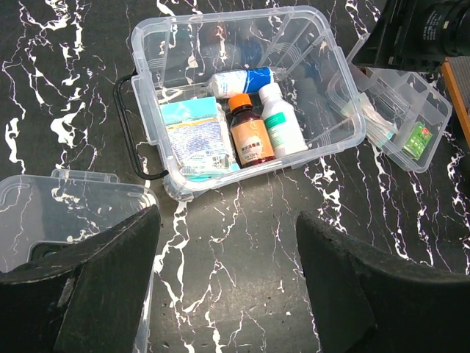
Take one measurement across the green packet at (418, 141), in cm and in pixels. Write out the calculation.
True span ≈ 3.3 cm
Edges: (409, 136), (426, 146)
Span in pixels = √((426 - 409)² + (146 - 136)²) = 20 px
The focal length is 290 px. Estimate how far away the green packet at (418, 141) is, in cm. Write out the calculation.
Depth = focal length × true span / span in pixels = 290 × 3.3 / 20 = 47.9 cm
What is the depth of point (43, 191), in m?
0.316
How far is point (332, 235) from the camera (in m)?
0.104
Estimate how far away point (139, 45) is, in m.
0.257
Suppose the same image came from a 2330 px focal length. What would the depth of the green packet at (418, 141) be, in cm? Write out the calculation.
Depth = focal length × true span / span in pixels = 2330 × 3.3 / 20 = 384.4 cm
